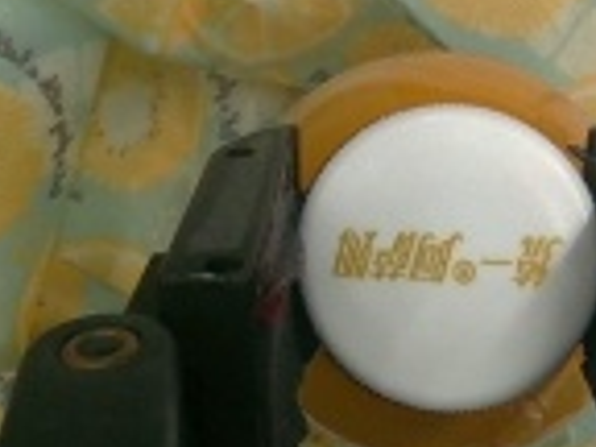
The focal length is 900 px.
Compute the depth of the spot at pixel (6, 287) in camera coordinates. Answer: 25.1 cm.
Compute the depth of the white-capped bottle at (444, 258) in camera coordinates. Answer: 9.4 cm.
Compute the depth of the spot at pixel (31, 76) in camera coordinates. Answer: 23.5 cm.
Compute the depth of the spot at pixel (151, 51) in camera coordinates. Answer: 23.4 cm.
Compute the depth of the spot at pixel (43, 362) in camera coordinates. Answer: 7.4 cm.
